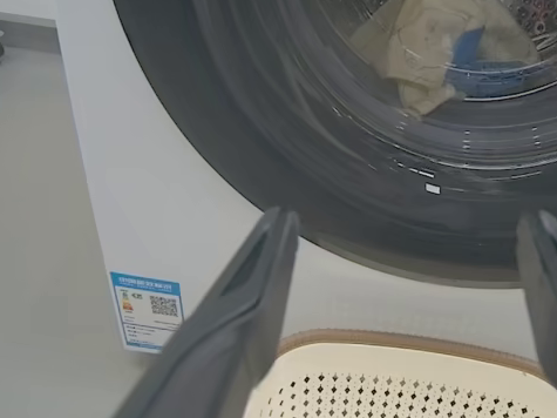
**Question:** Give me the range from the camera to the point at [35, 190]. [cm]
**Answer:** Roughly 89.0 centimeters

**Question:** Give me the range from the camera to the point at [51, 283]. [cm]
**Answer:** Roughly 75.3 centimeters

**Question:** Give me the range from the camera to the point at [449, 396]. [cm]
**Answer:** Roughly 50.9 centimeters

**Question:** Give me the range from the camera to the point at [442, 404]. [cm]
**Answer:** Roughly 51.7 centimeters

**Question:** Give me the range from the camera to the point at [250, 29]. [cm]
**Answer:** Roughly 37.4 centimeters

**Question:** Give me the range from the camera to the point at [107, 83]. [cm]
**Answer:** Roughly 43.9 centimeters

